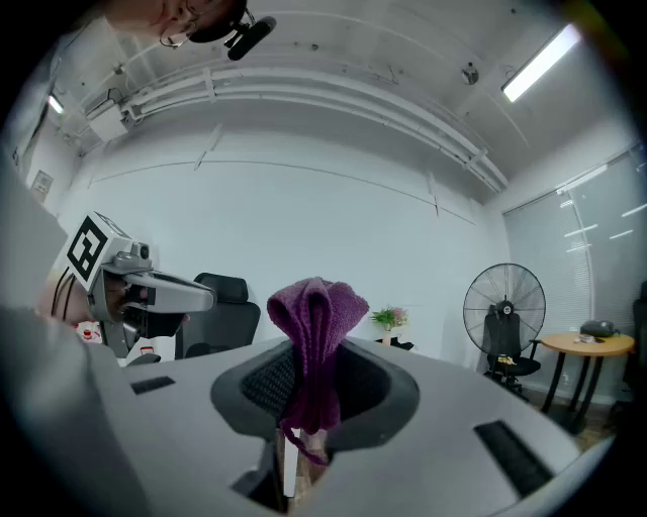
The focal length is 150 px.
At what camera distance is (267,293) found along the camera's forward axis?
3.241ft

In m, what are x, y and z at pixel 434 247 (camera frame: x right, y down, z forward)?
(1.127, -0.116, 1.338)

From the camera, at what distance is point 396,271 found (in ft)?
3.935

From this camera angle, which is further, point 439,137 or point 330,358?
point 439,137

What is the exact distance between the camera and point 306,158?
1.277m

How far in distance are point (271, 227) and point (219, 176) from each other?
2.291ft

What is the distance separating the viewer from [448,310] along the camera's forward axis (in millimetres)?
1242

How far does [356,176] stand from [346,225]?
21.93 inches

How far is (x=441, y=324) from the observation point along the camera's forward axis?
3.927ft

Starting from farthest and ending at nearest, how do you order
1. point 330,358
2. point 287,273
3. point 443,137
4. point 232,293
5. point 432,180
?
point 432,180
point 443,137
point 287,273
point 232,293
point 330,358

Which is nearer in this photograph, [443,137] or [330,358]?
[330,358]

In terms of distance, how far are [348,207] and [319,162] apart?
53.3 cm

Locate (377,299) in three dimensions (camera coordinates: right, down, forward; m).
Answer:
(0.427, 0.310, 1.121)

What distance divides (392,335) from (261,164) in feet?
5.993

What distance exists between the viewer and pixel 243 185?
3.610 feet

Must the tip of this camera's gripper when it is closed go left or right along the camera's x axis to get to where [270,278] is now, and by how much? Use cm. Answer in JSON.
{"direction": "left", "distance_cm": 34.8}

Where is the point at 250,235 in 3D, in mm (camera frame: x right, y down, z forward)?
(-521, -171, 1039)

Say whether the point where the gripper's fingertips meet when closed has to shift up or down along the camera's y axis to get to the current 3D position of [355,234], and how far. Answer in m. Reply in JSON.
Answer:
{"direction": "up", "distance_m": 0.250}

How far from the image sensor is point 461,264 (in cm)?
139.0

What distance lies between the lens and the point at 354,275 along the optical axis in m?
1.126

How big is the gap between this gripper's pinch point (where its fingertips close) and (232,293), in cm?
95.3

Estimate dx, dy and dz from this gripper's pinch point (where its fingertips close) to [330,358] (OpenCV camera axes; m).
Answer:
(0.012, 0.013, -0.015)

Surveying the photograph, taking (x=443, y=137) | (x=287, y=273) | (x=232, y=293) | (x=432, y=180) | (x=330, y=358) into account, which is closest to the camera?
(x=330, y=358)

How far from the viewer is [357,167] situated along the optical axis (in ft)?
4.487

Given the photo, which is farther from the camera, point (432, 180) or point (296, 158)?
point (432, 180)

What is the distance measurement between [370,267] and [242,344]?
3.415 ft

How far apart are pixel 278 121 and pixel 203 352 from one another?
218.3cm
